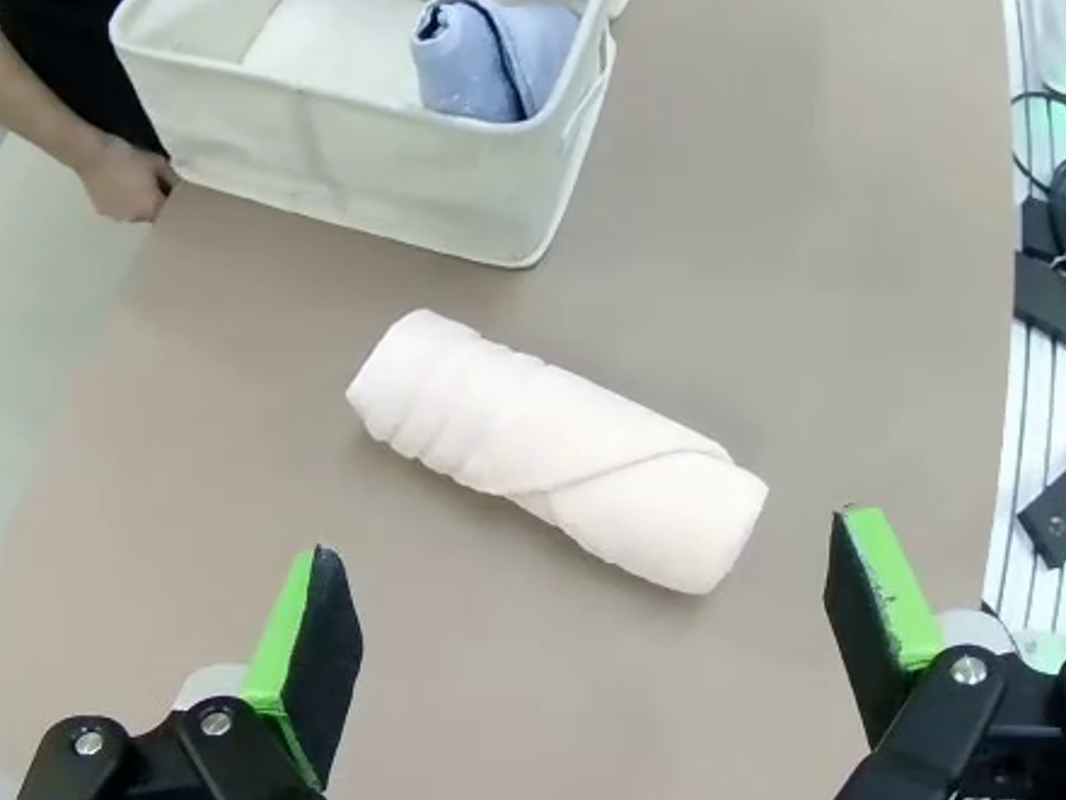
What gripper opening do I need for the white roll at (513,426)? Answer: 7.3cm
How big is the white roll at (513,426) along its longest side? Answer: 21.5cm
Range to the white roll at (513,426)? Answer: 44.3cm
